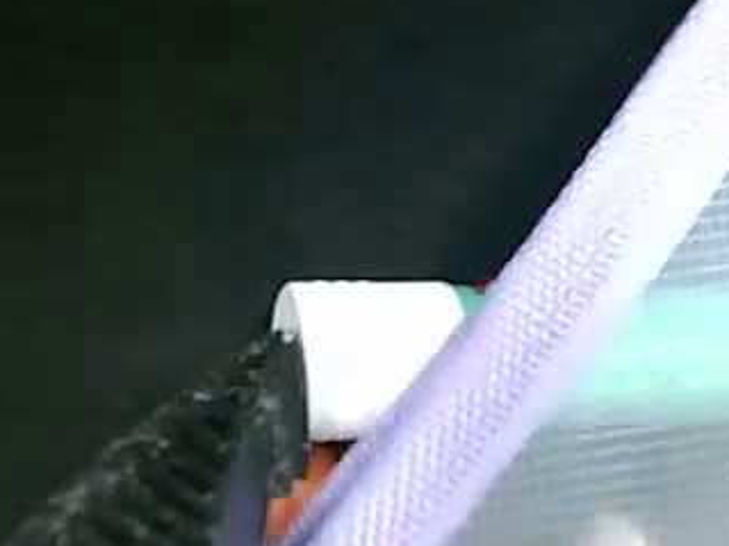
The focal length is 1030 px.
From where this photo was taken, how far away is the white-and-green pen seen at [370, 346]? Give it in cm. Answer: 13.3 centimetres
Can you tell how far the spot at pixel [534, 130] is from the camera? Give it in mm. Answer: 150 millimetres
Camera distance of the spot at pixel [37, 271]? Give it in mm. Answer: 137 millimetres
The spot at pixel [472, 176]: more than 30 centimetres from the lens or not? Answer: no
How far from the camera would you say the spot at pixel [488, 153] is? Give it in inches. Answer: 5.8 inches
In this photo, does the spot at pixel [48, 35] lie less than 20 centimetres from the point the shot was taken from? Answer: yes
